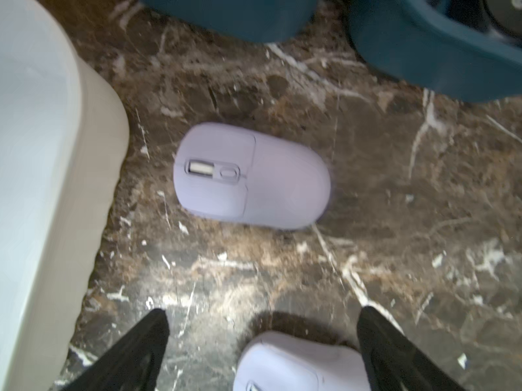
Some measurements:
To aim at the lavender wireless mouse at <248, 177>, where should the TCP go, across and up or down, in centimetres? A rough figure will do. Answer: 1 to the left, 4 up
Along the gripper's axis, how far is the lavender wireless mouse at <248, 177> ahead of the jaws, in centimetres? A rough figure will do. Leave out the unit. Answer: 6
